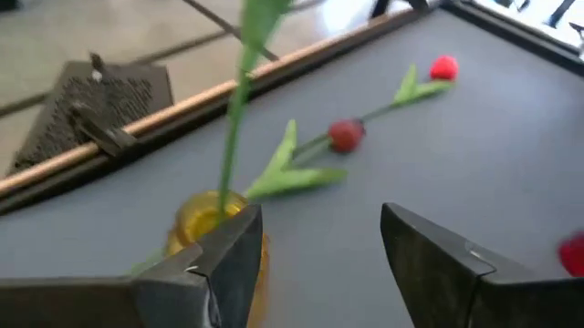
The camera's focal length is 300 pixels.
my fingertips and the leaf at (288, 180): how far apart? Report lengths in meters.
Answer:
0.16
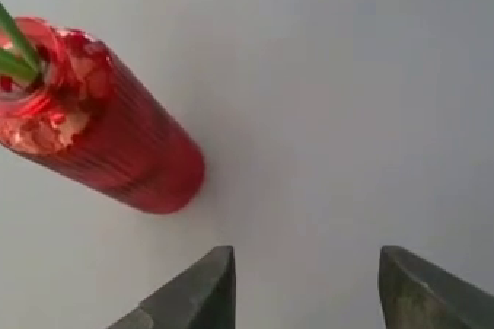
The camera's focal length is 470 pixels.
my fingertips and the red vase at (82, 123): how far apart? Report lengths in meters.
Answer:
0.10
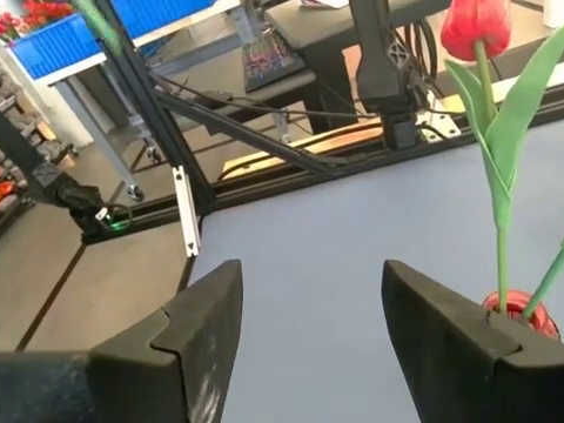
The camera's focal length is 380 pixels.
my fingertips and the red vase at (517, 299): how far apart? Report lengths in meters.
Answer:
0.19
